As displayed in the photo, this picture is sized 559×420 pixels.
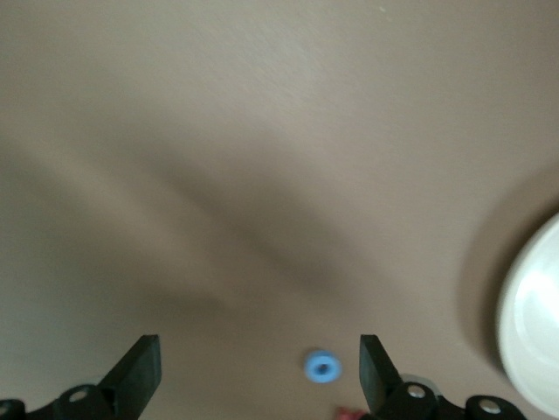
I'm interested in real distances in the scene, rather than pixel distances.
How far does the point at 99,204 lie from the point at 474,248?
0.879 ft

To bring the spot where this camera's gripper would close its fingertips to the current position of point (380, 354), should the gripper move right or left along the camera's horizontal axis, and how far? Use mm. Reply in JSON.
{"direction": "right", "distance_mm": 48}

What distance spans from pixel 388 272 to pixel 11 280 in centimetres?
26.9

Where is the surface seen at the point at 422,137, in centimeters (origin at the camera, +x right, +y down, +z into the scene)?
(9.4, -5.1, 22.6)

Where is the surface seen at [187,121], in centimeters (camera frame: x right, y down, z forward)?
(-6.1, -5.9, 21.6)

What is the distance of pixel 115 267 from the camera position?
0.780 ft

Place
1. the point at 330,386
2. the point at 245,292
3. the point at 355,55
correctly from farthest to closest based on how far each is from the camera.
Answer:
1. the point at 330,386
2. the point at 245,292
3. the point at 355,55

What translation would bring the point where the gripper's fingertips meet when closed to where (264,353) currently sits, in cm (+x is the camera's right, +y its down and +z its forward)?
(-0.4, 4.6, 9.8)

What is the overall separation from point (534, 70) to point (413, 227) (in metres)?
0.127

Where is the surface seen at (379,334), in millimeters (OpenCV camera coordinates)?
(76, 94, 263)

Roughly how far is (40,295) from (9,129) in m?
0.115

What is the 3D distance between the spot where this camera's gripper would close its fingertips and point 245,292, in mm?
86

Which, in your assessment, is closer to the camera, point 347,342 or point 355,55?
point 355,55

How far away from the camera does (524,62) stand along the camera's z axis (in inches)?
8.54

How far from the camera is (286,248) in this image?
24.1 centimetres

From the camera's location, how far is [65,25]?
199mm

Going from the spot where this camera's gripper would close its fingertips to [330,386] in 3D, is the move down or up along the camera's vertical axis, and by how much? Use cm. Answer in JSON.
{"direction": "down", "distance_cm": 7.8}

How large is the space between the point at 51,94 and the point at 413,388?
9.70 inches

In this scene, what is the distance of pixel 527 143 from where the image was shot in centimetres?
23.0

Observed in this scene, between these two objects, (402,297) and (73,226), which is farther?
(402,297)

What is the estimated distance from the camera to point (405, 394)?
10.3 cm

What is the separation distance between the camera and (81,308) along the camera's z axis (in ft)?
0.801

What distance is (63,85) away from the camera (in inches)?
8.14

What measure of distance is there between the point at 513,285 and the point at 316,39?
0.219 metres

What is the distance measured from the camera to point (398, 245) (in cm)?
24.5

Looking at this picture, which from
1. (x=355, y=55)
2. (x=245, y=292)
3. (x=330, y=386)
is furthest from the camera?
(x=330, y=386)
